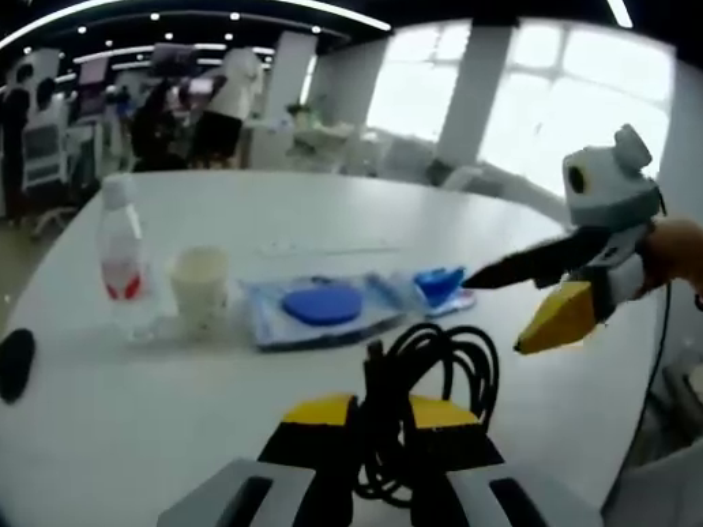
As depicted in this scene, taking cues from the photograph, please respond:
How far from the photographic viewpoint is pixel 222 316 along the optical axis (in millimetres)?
288

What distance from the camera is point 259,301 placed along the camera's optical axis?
335 mm

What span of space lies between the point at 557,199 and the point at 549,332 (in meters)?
2.48

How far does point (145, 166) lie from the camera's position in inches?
73.26

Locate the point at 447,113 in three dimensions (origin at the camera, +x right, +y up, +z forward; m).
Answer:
(1.043, 1.702, 2.818)

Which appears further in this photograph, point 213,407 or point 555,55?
point 555,55

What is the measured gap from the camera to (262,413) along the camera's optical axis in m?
0.23

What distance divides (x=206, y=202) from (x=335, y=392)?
559mm

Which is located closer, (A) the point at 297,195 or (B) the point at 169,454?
(B) the point at 169,454

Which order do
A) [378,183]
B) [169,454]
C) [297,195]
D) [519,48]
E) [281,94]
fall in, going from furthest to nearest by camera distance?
[281,94] > [519,48] > [378,183] > [297,195] > [169,454]

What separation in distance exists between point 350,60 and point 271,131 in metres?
3.03

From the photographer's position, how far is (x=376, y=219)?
723mm

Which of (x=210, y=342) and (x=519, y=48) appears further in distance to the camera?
(x=519, y=48)

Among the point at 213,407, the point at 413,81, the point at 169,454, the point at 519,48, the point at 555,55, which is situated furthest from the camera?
the point at 413,81

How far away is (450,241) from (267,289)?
507 millimetres

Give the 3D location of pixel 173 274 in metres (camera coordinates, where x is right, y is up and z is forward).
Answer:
(-0.176, -0.009, 0.247)

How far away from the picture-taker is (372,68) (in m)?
3.96

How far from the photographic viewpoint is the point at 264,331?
299 mm

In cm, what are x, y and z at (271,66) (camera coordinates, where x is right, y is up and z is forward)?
(-158.0, 370.2, 437.7)

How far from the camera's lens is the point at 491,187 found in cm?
246.4

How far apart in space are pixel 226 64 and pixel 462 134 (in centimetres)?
239.2

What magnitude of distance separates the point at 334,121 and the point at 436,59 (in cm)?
248.9

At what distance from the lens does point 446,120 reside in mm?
2849
